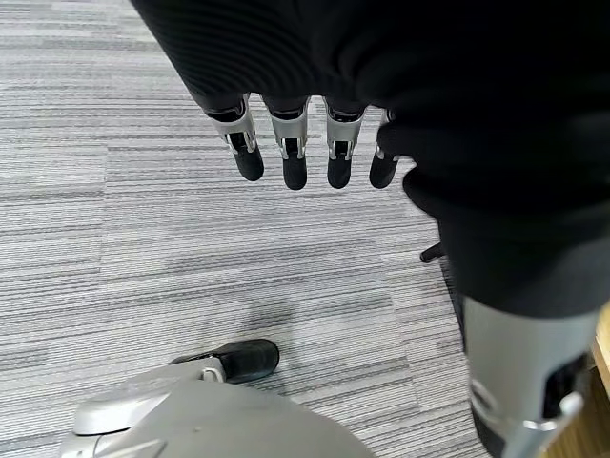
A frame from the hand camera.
distance between the point at 218,440 and the point at 115,281 (m) = 0.473
greater camera distance (the point at 218,440, the point at 5,217) = point at 5,217
shallower of the point at 76,214 and the point at 201,83 = point at 201,83
depth of the point at 115,281 (m) = 0.501
camera depth of the point at 105,386 (m) = 0.453
the point at 503,438 depth value (m) = 0.077
